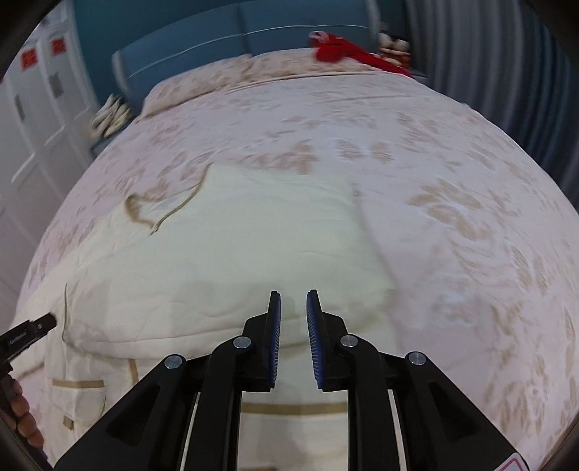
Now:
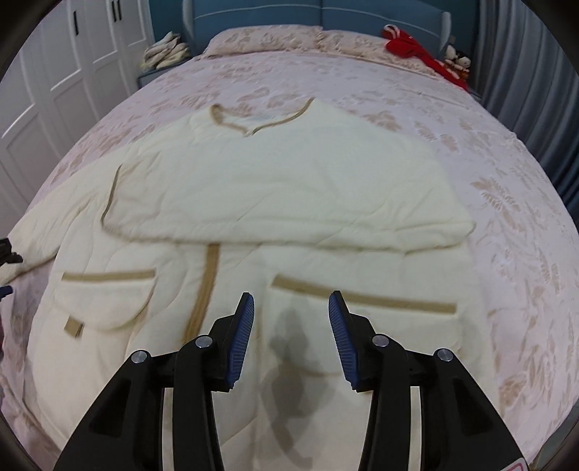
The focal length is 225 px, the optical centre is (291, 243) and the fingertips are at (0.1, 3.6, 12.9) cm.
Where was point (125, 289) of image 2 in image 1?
[91, 394]
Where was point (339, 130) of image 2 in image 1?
[229, 201]
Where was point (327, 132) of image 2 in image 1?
[217, 209]
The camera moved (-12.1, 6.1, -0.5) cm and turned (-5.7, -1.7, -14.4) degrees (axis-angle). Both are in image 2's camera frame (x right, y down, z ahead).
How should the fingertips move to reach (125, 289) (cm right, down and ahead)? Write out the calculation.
In image 1: (91, 394)
Lens distortion: too large to triangulate
Depth: about 16.2 cm
Right of the camera: about -15.2 cm
Down from the camera: about 4.2 cm
From the fingertips = (right, down, depth) - fingertips = (-15.2, 4.2, 16.2) - (0.1, 3.6, 12.9) = (-15.3, 0.6, 3.3) cm
Between the fingers? no
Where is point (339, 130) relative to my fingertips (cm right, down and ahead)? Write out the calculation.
In image 1: (229, 201)
Lens distortion: too large to triangulate
Depth: about 28.9 cm
Right of the camera: about 7.0 cm
Down from the camera: about -16.2 cm
From the fingertips = (right, down, depth) - fingertips = (7.0, -16.2, 28.9) - (0.1, 3.6, 12.9) = (6.9, -19.8, 16.0) cm
Between the fingers? no
